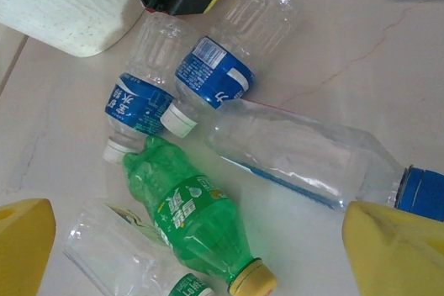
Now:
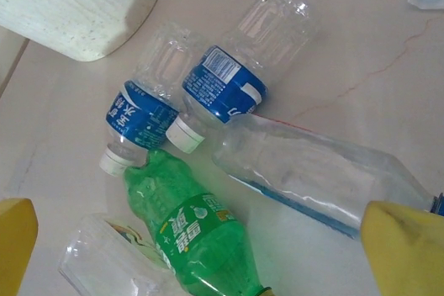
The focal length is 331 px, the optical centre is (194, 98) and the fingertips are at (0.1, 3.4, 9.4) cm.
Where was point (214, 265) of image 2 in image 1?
[207, 239]
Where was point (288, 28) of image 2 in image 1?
[271, 17]
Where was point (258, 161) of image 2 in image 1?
[248, 142]
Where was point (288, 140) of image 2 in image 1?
[274, 122]
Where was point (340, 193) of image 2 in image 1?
[322, 169]
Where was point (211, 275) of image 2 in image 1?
[205, 249]
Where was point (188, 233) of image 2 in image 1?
[184, 210]
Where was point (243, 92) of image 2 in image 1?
[230, 76]
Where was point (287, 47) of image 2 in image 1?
[271, 35]
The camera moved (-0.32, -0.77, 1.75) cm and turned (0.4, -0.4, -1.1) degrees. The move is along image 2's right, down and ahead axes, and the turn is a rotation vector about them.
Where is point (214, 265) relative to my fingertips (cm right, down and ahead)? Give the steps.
In image 1: (207, 239)
Lens distortion: small
With the camera's turn undone = (207, 239) rotated by (-0.4, 0.4, 1.1) degrees = (207, 242)
Shift in y = 242 - 265 = -23 px
Pixels from centre = 242 - 98 = 144 px
Depth = (focal length · move down - pixels from centre · move ahead) / shift = (331 · (-0.77) - 144 · 1.75) / (-23) = (-254.87 - 252) / (-23) = -506.87 / (-23) = 22.0 cm
Right of the camera = (x - centre x) · depth / focal length = (214 - 194) · 22.0 / 331 = 1.3 cm
Down from the camera = (y - centre y) · depth / focal length = (265 - 98) · 22.0 / 331 = 11.1 cm
From the fingertips = (right, down, depth) - fingertips = (1.3, 11.1, 22.0) - (0.1, 3.4, 9.4) = (1.2, 7.7, 12.6) cm
Between the fingers? no
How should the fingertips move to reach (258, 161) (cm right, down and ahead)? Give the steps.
In image 1: (248, 142)
Lens distortion: small
With the camera's turn undone = (248, 142) rotated by (-0.4, 0.4, 1.1) degrees = (250, 145)
Shift in y = 145 - 161 = -16 px
Pixels from centre = 145 - 98 = 47 px
Depth = (focal length · move down - pixels from centre · move ahead) / shift = (331 · (-0.77) - 47 · 1.75) / (-16) = (-254.87 - 82.25) / (-16) = -337.12 / (-16) = 21.1 cm
Right of the camera = (x - centre x) · depth / focal length = (258 - 194) · 21.1 / 331 = 4.1 cm
Down from the camera = (y - centre y) · depth / focal length = (161 - 98) · 21.1 / 331 = 4.0 cm
From the fingertips = (right, down, depth) - fingertips = (4.1, 4.0, 21.1) - (0.1, 3.4, 9.4) = (4.0, 0.6, 11.7) cm
Between the fingers? no
